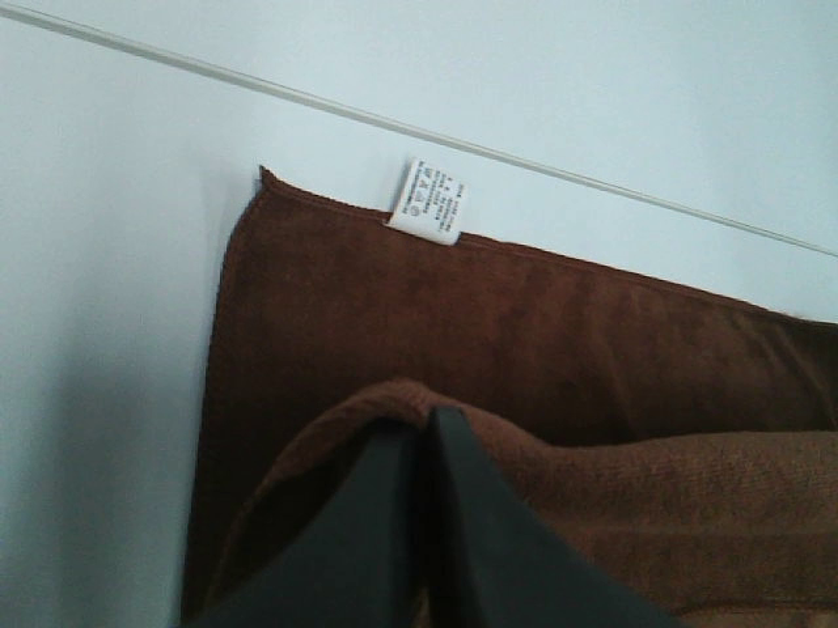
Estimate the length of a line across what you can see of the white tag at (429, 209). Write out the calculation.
True size ~ 2.5 cm
Edges: (420, 237), (443, 172)
Size in pixels = sqrt((443 - 420)**2 + (237 - 172)**2) = 69 px
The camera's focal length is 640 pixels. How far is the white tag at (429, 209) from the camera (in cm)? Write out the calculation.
Depth = focal length * true size / size in pixels = 640 * 2.5 / 69 = 23.2 cm
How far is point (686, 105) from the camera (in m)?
0.345
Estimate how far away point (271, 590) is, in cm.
6.5
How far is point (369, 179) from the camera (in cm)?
22.6
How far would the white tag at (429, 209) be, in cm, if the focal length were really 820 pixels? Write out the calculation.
Depth = focal length * true size / size in pixels = 820 * 2.5 / 69 = 29.7 cm
